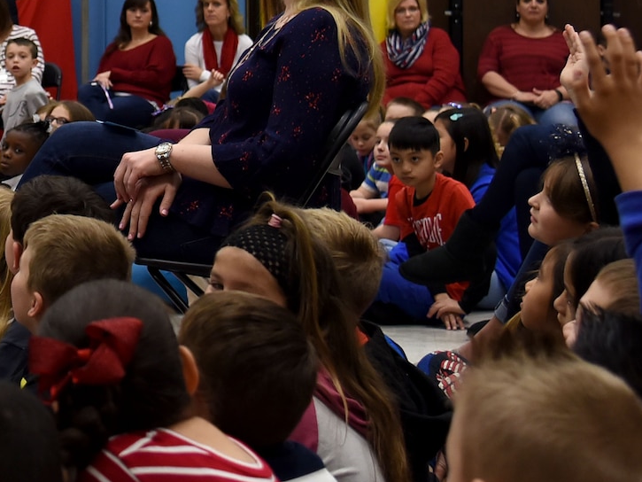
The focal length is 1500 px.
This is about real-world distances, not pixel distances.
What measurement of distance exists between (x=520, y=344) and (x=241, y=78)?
59.2 inches

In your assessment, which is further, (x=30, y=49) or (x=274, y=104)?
(x=30, y=49)

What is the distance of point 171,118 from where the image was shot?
5.78 meters

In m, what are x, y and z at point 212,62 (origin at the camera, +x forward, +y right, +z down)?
(8.26, -0.59, -0.98)

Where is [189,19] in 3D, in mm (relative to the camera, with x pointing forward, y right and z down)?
(8658, -761, -1282)

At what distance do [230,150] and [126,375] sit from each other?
4.55 ft

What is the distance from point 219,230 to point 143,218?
0.16 m

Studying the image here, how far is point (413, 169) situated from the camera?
5020 mm

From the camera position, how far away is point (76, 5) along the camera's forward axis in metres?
8.65

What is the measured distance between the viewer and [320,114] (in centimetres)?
293

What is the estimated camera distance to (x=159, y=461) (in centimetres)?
159

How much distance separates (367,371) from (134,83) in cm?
590

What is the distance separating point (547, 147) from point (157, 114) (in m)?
2.79

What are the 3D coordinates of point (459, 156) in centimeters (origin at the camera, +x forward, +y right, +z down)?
(563, 50, -31)

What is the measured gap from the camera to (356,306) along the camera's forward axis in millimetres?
2723

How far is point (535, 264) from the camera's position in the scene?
3.69 metres

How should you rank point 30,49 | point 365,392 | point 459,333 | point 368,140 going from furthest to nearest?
point 30,49 > point 368,140 > point 459,333 > point 365,392

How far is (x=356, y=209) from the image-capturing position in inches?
217

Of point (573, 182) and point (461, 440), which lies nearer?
point (461, 440)

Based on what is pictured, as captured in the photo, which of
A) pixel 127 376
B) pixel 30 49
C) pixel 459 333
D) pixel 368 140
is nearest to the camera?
pixel 127 376

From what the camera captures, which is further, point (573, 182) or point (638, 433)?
point (573, 182)

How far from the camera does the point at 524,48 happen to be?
8.31m

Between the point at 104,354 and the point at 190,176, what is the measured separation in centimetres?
149
